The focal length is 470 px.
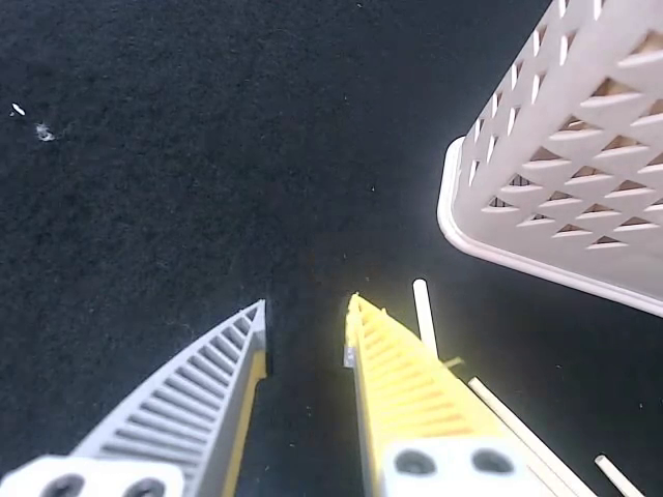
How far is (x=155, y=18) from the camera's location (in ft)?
0.825

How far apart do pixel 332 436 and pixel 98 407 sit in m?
0.080

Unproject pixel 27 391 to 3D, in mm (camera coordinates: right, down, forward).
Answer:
(-98, 50, 157)

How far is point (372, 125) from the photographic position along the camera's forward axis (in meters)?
0.243

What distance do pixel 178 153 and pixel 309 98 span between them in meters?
0.074

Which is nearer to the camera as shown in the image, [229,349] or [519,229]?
[229,349]

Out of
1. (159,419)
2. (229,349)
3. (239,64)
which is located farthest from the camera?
(239,64)

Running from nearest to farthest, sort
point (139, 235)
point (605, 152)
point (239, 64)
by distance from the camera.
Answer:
point (605, 152) < point (139, 235) < point (239, 64)

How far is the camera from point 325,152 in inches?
9.01

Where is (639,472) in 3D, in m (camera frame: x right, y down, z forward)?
(0.124, 0.089, 0.181)

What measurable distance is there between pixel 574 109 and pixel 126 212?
0.169 meters

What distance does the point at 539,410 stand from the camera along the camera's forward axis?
0.609 ft

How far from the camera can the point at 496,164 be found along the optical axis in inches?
7.21

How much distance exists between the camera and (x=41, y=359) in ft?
0.535

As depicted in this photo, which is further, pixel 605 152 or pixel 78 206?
pixel 78 206

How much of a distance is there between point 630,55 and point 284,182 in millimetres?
136

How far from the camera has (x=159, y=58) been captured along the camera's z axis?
9.37 inches

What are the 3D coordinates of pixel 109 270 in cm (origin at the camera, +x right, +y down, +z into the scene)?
(-8.1, 1.1, 18.2)

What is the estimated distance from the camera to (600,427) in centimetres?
18.7

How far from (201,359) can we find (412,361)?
4.8 cm

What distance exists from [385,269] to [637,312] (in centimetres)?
11.9

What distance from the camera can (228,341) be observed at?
101 mm

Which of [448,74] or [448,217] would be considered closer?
[448,217]
